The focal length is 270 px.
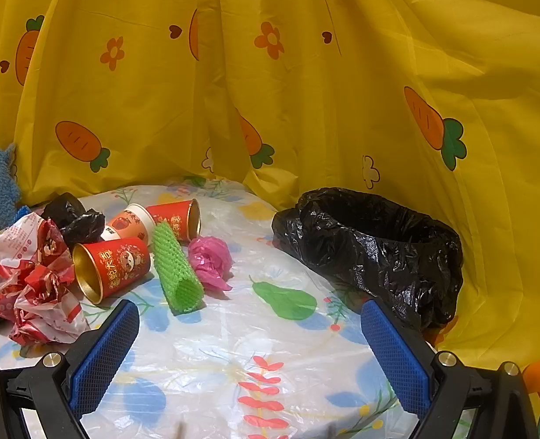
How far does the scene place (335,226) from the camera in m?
0.353

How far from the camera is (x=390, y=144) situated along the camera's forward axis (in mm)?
454

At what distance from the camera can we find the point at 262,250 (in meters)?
0.409

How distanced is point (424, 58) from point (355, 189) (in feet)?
1.153

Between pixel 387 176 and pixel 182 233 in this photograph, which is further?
pixel 387 176

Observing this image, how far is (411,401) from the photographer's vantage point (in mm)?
60

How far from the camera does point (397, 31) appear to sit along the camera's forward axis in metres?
0.269

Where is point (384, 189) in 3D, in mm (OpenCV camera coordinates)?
(226, -60, 497)

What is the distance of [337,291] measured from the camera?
0.322 m

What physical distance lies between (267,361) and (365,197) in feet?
1.284

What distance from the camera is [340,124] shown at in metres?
0.558

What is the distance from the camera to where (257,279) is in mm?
342

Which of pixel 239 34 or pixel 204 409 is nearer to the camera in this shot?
pixel 204 409

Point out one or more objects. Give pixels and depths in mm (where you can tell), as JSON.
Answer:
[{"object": "pink crumpled bag", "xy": [210, 261], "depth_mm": 305}, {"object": "round table", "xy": [249, 401], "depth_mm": 175}, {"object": "green foam net sleeve", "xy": [177, 268]}, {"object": "open black trash bag", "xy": [381, 244], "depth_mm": 319}]

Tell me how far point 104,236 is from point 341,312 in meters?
0.313

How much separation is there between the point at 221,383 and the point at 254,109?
0.509 m

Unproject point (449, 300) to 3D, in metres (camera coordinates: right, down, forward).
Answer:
(0.260, 0.111, 0.313)
